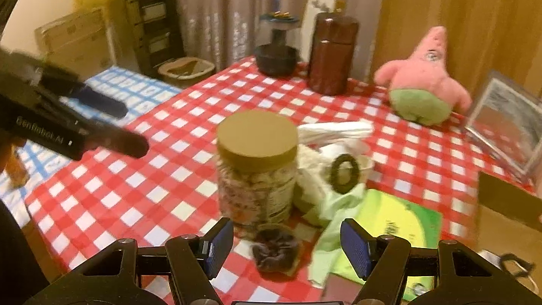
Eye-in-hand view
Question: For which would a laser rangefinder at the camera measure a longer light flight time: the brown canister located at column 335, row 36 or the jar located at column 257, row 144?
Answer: the brown canister

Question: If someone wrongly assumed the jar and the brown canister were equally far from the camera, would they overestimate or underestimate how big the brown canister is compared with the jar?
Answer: underestimate

